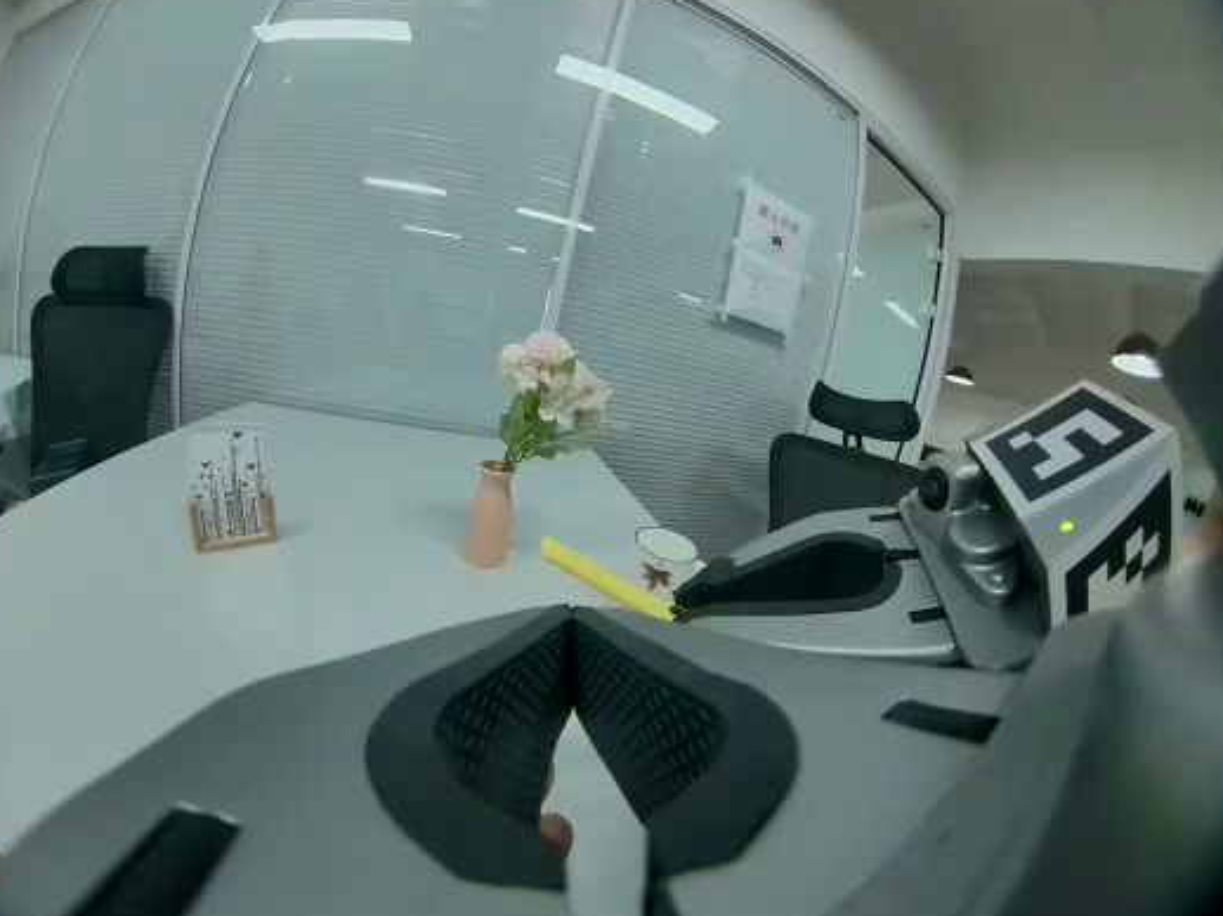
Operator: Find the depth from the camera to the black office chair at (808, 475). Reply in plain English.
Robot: Measured from the camera, the black office chair at (808, 475) is 86.1 centimetres away.
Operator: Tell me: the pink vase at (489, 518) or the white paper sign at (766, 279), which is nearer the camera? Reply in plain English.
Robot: The nearer to the camera, of the pink vase at (489, 518) and the white paper sign at (766, 279), is the pink vase.
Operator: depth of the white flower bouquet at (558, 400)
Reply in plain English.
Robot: The distance between the lens and the white flower bouquet at (558, 400) is 38.4 centimetres.
